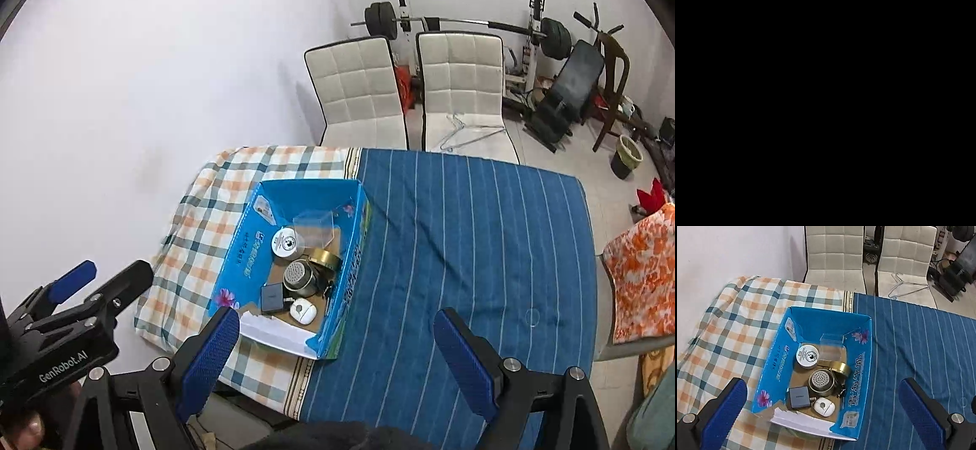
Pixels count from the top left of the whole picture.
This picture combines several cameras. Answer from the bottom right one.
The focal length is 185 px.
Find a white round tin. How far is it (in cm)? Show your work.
Pixel: (808, 356)
Edge pixels: (802, 366), (812, 345)
Size in pixels = sqrt((812 - 802)^2 + (366 - 345)^2) = 23 px
Physical size ≈ 7.3 cm
Depth = focal length * physical size / size in pixels = 185 * 7.3 / 23 = 58.7 cm
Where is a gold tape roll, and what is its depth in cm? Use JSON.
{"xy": [840, 368], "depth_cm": 50.7}
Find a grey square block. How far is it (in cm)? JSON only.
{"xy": [798, 397], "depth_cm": 48.3}
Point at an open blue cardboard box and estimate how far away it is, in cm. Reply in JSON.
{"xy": [775, 357], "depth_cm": 49.8}
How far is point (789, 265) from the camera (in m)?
1.389
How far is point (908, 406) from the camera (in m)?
0.094
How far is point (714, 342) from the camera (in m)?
0.619
